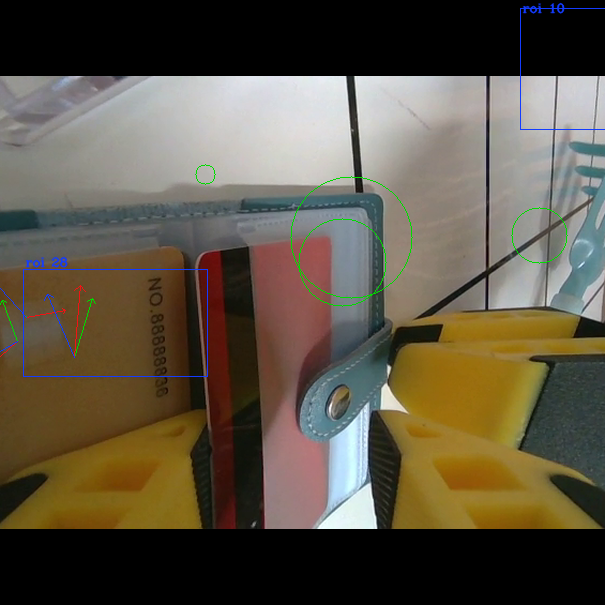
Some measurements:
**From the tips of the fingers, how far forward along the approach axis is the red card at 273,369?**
~1.2 centimeters.

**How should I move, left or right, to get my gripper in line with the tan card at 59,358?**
Left.

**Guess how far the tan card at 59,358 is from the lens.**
~7.0 centimeters.

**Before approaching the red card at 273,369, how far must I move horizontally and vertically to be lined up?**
0.6 centimeters left; 0.7 centimeters up.

